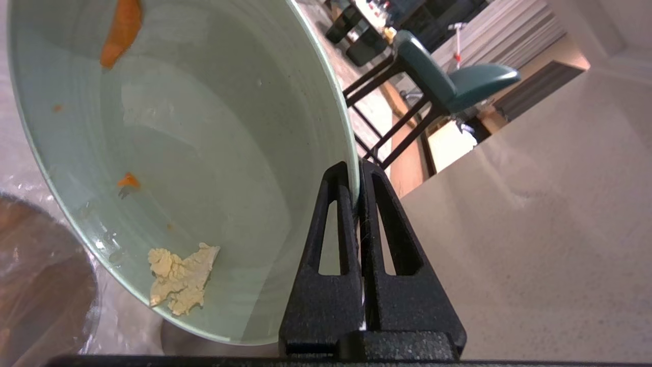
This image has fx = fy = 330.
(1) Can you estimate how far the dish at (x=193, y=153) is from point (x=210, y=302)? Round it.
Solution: ~9 cm
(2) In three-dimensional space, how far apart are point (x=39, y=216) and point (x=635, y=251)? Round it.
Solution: ~52 cm
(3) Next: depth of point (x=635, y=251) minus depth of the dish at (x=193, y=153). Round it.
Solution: ~11 cm
